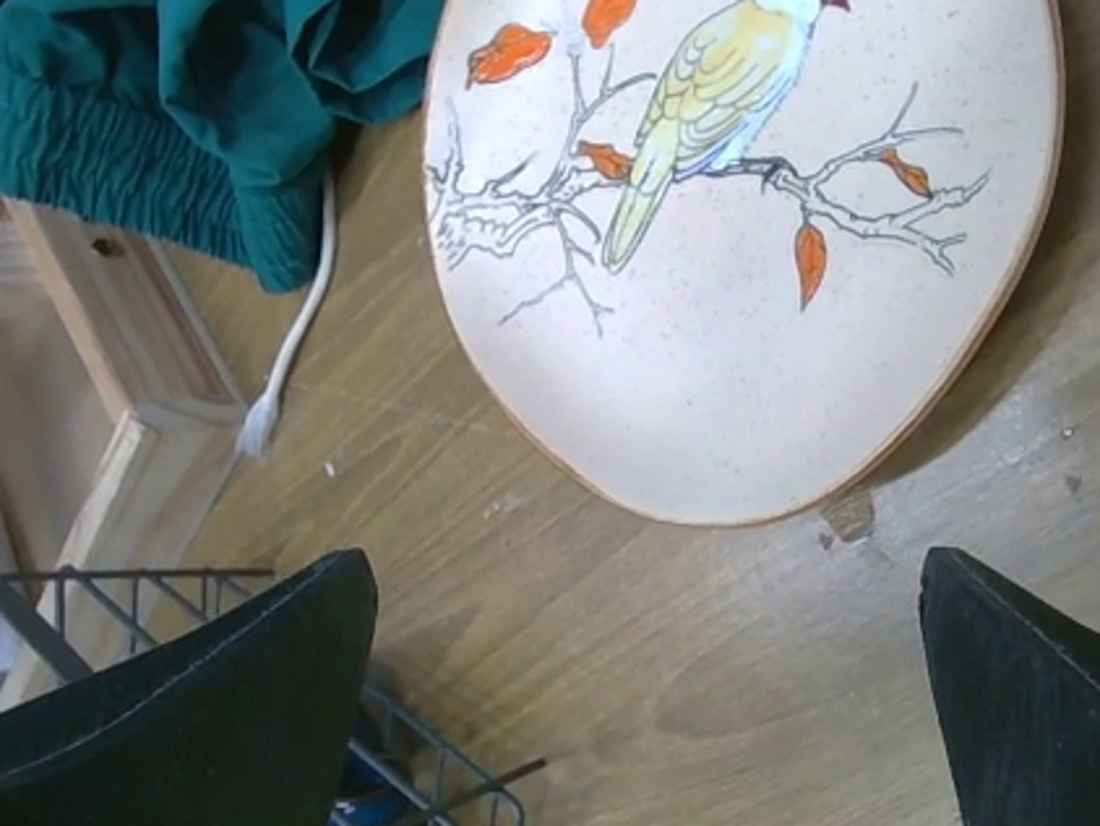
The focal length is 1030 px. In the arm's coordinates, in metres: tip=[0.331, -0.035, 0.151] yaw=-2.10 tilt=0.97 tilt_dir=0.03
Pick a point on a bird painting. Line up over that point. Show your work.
Bird painting: at (725, 79)
Spot straight below the gripper: (996, 472)
Error right in the image ~ -0.071 m
Error up in the image ~ 0.104 m
Image right, in the arm's axes = (cos(yaw), sin(yaw)) = (cos(-2.10), sin(-2.10)) = (-0.505, -0.863)
Image up, in the arm's axes = (-sin(yaw), cos(yaw)) = (0.863, -0.505)
Move = error right * image right + error up * image up = -0.071 * (-0.505, -0.863) + 0.104 * (0.863, -0.505) = (0.126, 0.009) m
Goal = tip + move = (0.331, -0.035) + (0.126, 0.009) = (0.457, -0.026) m
Length of the move = sqrt(0.126**2 + 0.009**2) = 0.126 m
Lined up before moving (within 0.02 m)? 0.126 >= 0.02, so no
